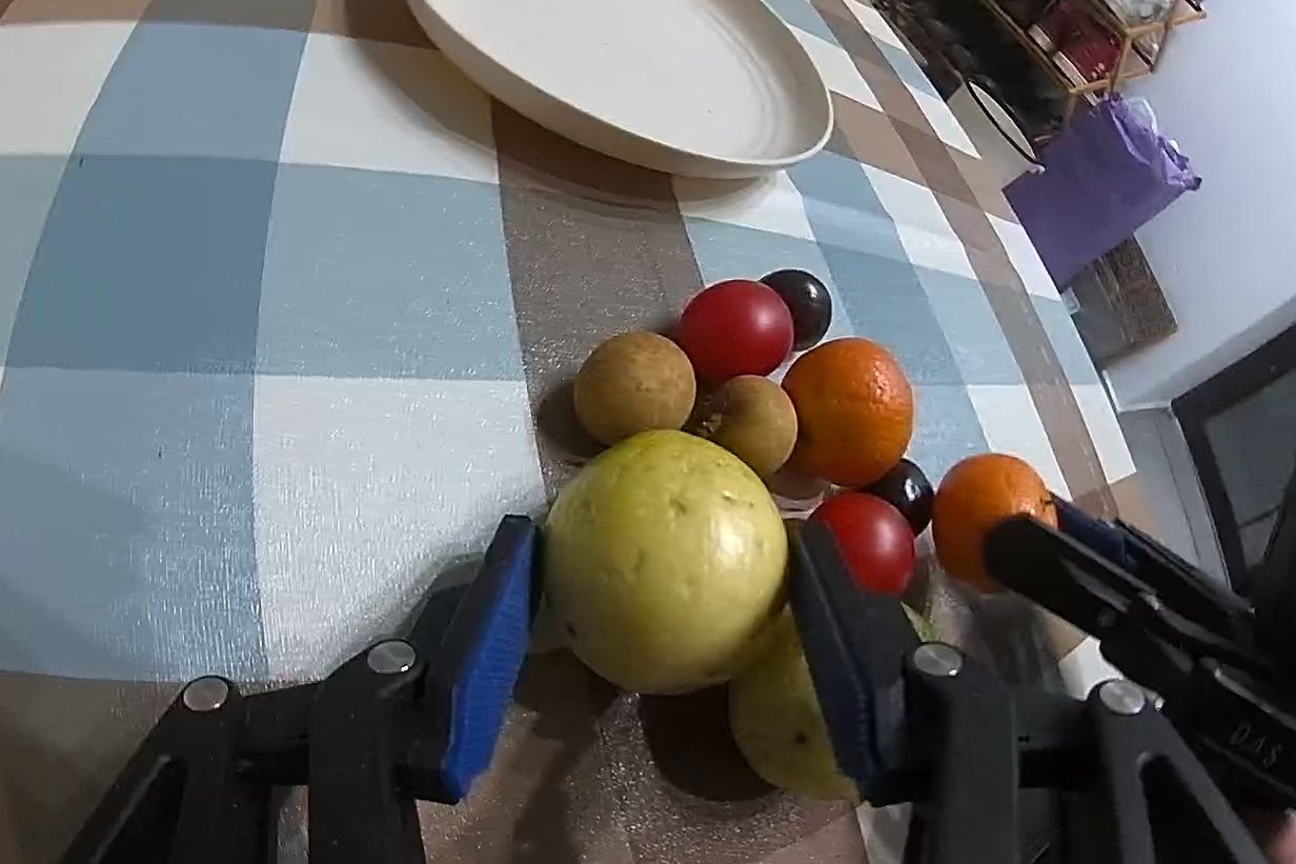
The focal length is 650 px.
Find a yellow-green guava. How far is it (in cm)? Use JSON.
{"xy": [665, 561], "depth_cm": 10.3}
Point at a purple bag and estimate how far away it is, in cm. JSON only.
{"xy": [1097, 181], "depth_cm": 111.8}
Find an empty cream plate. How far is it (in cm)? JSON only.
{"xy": [608, 24], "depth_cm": 25.2}
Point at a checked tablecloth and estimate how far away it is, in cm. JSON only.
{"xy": [156, 235], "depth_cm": 12.0}
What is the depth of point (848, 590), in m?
0.097
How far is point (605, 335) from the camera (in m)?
0.176
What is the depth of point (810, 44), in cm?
37.3
